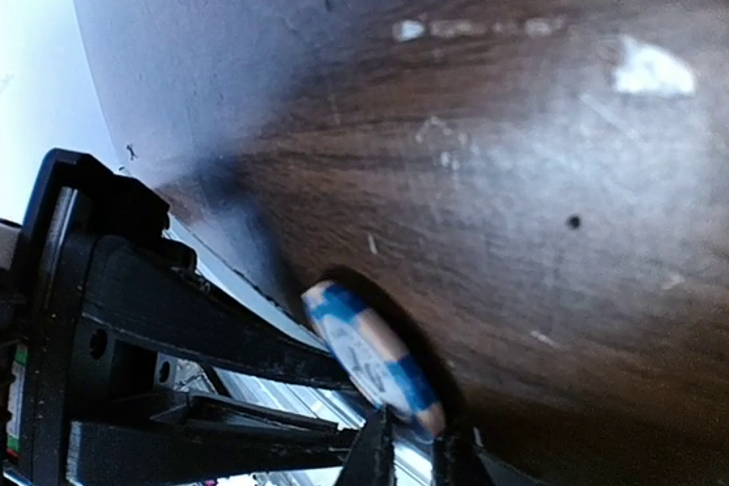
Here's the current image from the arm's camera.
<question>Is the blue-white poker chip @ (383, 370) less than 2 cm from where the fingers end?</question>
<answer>no</answer>
